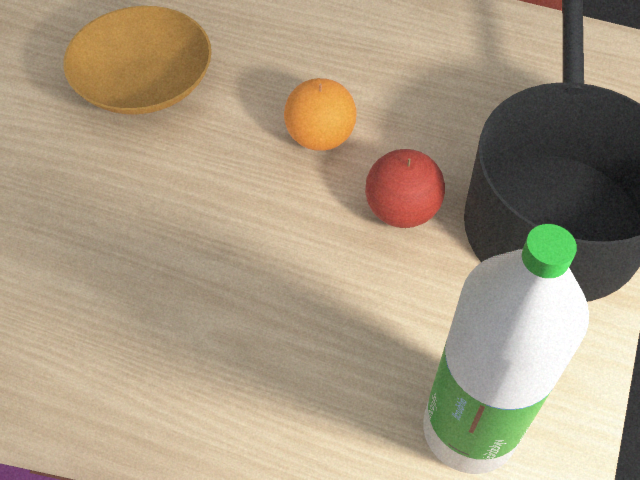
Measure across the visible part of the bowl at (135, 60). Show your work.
Actual span ~ 17.0 cm
Edges: (64, 60), (209, 60)
Apparent span = 209 - 64 = 145 px
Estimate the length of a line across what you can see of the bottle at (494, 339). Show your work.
Actual span ~ 8.4 cm
Edges: (454, 315), (557, 378)
Apparent span = sqrt((557 - 454)**2 + (378 - 315)**2) = 121 px
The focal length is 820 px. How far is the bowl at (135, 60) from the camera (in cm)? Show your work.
Depth = focal length * actual span / apparent span = 820 * 17.0 / 145 = 96.1 cm
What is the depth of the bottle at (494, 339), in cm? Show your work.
Depth = focal length * actual span / apparent span = 820 * 8.4 / 121 = 56.9 cm
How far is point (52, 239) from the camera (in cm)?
87.0
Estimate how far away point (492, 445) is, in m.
0.67
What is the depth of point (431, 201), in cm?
83.1
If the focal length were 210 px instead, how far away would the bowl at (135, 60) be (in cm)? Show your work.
Depth = focal length * actual span / apparent span = 210 * 17.0 / 145 = 24.6 cm
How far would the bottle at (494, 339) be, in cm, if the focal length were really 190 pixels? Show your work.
Depth = focal length * actual span / apparent span = 190 * 8.4 / 121 = 13.2 cm
